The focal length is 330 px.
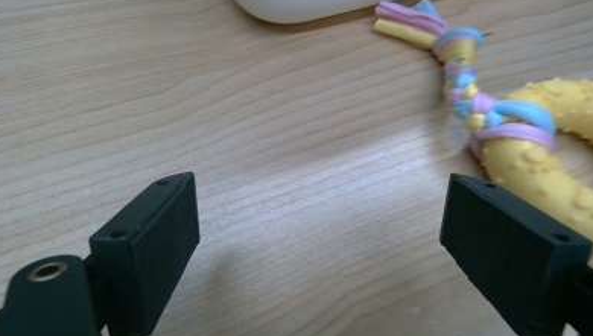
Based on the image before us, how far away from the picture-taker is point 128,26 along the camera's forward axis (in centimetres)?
17.1

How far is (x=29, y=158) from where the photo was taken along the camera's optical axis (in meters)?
0.130

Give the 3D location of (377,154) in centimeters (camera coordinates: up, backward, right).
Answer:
(0.6, -13.5, 3.3)

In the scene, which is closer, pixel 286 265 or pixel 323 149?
pixel 286 265

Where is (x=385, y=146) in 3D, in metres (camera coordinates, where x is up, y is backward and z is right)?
(0.009, -0.137, 0.036)

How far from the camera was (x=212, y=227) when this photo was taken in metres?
0.118

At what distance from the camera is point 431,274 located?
11.2 centimetres

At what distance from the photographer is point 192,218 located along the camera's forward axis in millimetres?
88

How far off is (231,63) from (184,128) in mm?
42

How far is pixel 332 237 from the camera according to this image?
11.7cm

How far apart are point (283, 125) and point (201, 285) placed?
71mm

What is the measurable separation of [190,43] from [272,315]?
0.134 meters

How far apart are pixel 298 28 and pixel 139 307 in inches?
5.94

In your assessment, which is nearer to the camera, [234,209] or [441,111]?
[234,209]

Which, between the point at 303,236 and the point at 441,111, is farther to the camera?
the point at 441,111

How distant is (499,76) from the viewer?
6.22 inches

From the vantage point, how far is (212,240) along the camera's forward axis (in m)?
0.115

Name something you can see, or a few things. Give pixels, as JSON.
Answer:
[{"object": "braided pastel rope", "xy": [462, 82]}]
